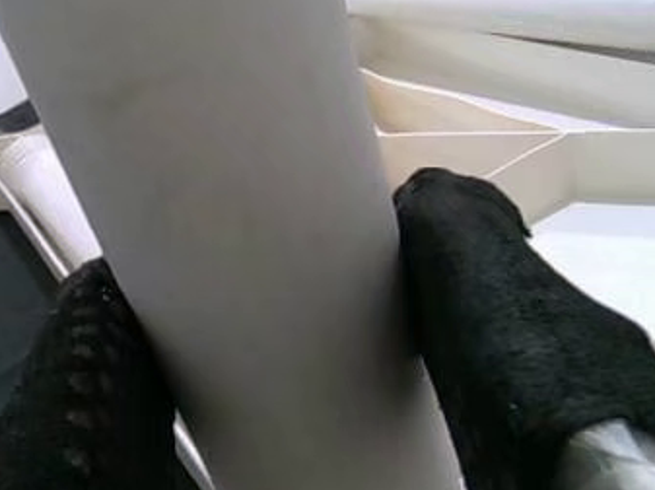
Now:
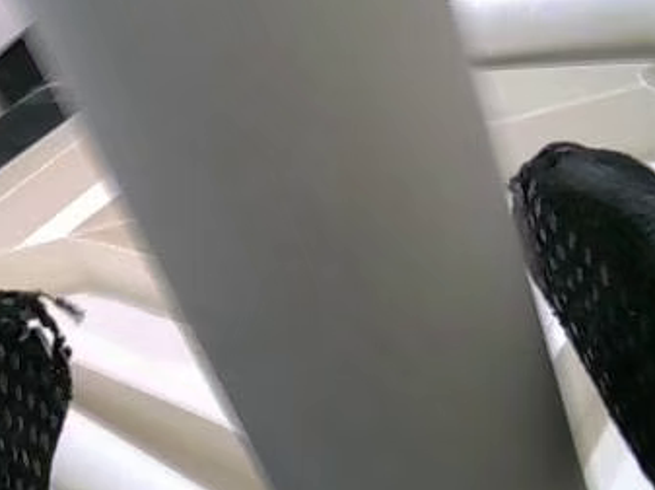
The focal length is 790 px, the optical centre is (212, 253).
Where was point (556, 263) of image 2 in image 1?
on the gripper
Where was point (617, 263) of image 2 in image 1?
on the gripper
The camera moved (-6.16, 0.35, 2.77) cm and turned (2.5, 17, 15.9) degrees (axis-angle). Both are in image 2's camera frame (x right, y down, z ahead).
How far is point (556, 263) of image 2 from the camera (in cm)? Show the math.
Match in image 1: it moves with the camera, so can't triangulate
Depth ≈ 8.7 cm
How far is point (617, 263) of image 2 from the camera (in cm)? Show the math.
Match in image 1: it moves with the camera, so can't triangulate
Depth ≈ 7.8 cm
